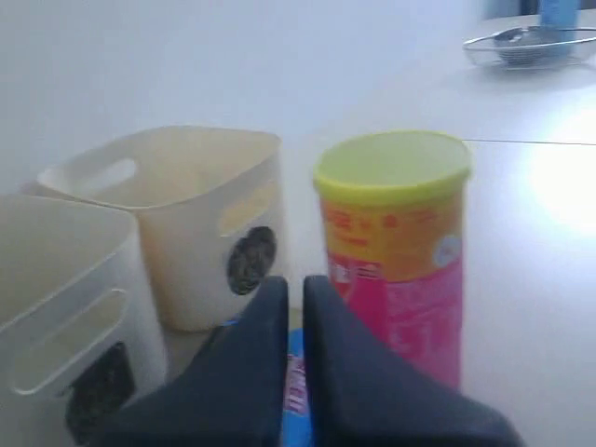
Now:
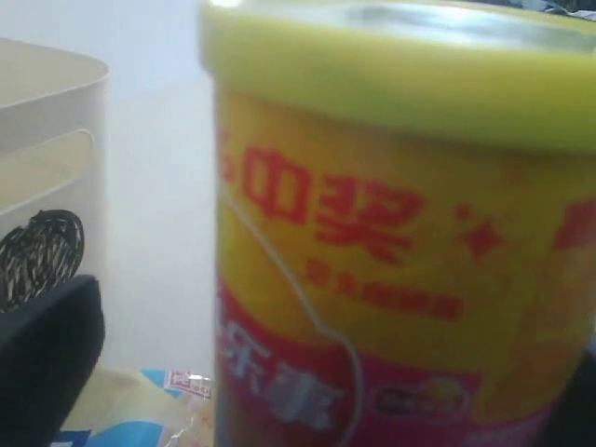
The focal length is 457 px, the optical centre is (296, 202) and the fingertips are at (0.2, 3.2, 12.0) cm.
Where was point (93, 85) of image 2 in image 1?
[273, 154]
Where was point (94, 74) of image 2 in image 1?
[273, 147]
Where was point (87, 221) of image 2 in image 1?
[275, 229]
